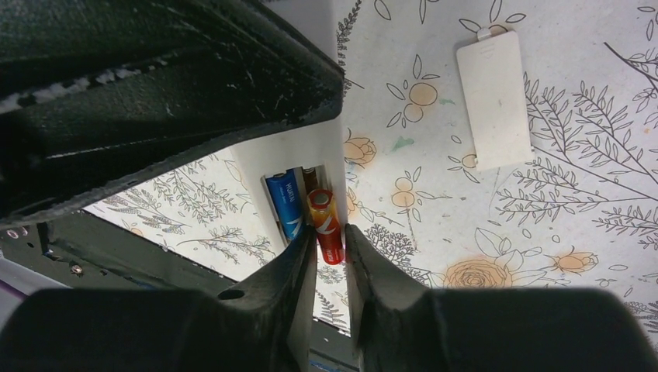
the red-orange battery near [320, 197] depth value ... 13 centimeters.
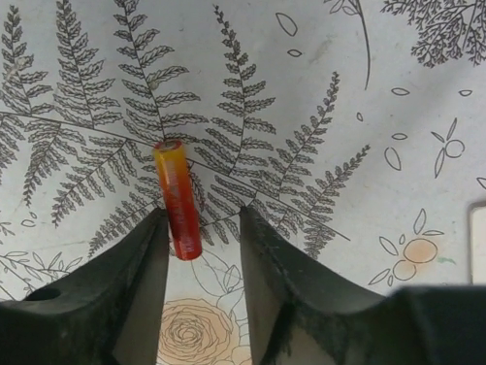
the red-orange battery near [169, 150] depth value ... 14 centimeters.
